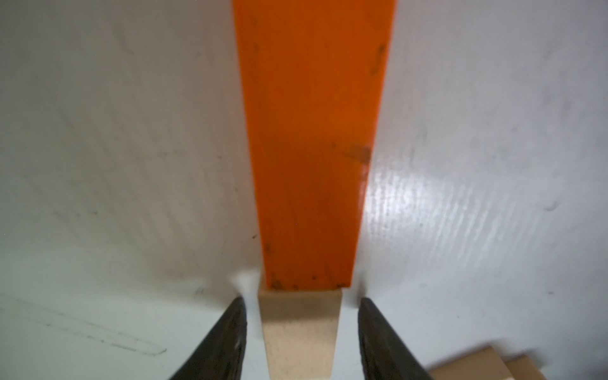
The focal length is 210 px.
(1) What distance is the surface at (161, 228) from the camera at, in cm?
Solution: 7.4 centimetres.
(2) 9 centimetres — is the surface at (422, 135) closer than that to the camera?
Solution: Yes.
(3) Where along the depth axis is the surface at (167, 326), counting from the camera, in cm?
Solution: 10.0 centimetres.
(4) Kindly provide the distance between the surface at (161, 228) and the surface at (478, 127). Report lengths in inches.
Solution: 4.1 inches.
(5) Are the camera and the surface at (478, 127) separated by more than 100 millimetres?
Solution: No.
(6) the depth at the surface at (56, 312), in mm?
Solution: 93 millimetres.
